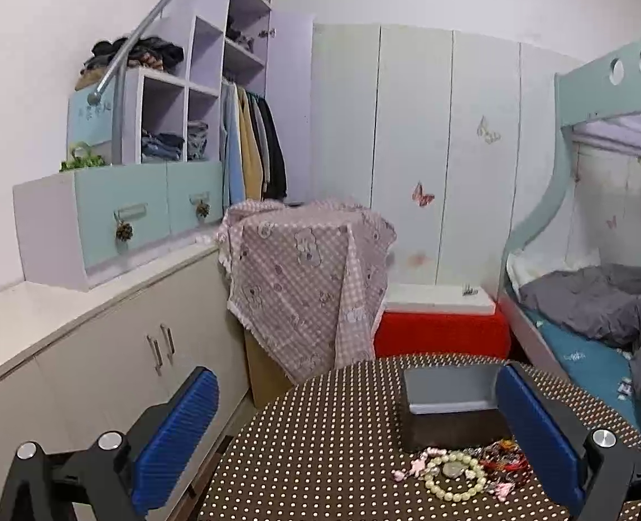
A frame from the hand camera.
The camera's distance to the point at (618,158) is greater than its distance to the point at (90,168) by 0.71 meters.
In the comparison between the point at (264,276) and the point at (424,62), the closer to the camera is the point at (264,276).
In this photo, of the point at (457,300) and the point at (543,436), the more distant one is the point at (457,300).
Relative to the camera, the point at (109,457) sits at a depth of 0.06 meters.
